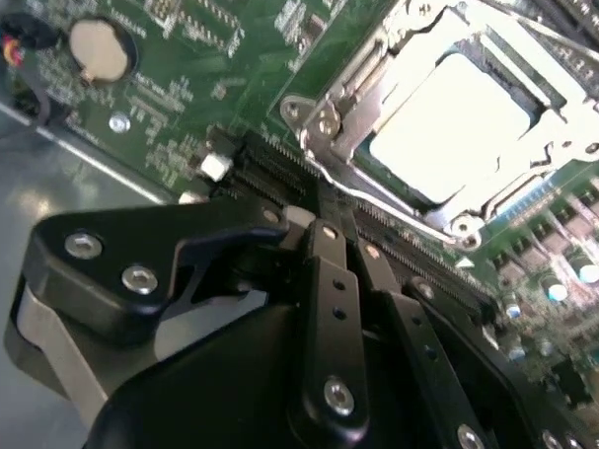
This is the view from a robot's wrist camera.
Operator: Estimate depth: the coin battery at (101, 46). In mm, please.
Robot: Around 133 millimeters.
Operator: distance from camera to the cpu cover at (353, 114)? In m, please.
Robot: Around 0.135 meters.
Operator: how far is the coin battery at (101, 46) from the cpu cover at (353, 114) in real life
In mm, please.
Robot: Around 90 millimeters.
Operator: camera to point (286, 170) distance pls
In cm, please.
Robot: Around 15.6 centimeters.
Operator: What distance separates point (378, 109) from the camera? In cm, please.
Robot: Around 13.3 centimeters.
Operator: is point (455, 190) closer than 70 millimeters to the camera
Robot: No.
